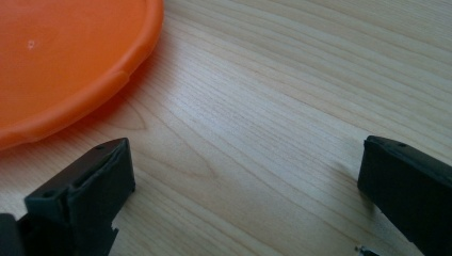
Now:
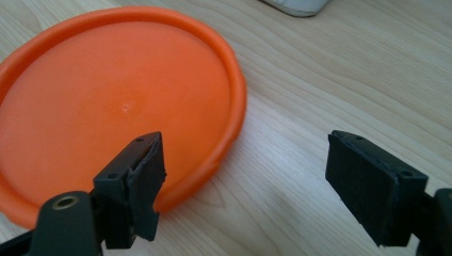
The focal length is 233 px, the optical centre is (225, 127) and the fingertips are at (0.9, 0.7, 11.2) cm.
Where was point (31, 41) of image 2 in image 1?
out of view
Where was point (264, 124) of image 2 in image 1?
[193, 46]
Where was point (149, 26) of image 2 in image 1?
out of view
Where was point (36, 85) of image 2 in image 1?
out of view
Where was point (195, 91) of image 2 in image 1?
[111, 19]
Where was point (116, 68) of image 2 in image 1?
[19, 5]
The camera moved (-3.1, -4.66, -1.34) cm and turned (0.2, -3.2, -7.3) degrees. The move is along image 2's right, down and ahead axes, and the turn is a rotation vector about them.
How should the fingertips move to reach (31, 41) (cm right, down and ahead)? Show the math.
In image 1: out of view, so can't triangulate
Estimated depth ≈ 15.0 cm
Right of the camera ≈ -12.7 cm
Down from the camera ≈ -5.7 cm
Offset = (right, down, depth) - fingertips = (-12.7, -5.7, 15.0) - (0.9, 0.7, 11.2) = (-13.6, -6.4, 3.8) cm
If I closed now, would that point be between the fingertips? no
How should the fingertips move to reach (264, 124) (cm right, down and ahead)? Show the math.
In image 1: (193, 46)
Lens distortion: small
Without the rotation = (193, 46) rotated by (-0.2, 3.2, 7.3) degrees = (217, 45)
Disparity in y = 45 - 124 = -79 px
Pixels from centre = 45 - 127 = -82 px
Depth = (focal length × move down - pixels from centre × move ahead) / disparity = (233 × (-4.66) - (-82) × (-1.34)) / (-79) = (-1085.78 - 109.88) / (-79) = -1195.66 / (-79) = 15.1 cm
Right of the camera = (x - centre x) × depth / focal length = (264 - 225) × 15.1 / 233 = 2.5 cm
Down from the camera = (y - centre y) × depth / focal length = (124 - 127) × 15.1 / 233 = -0.2 cm
Offset = (right, down, depth) - fingertips = (2.5, -0.2, 15.1) - (0.9, 0.7, 11.2) = (1.6, -0.9, 3.9) cm
If I closed now, would that point be between the fingertips? no
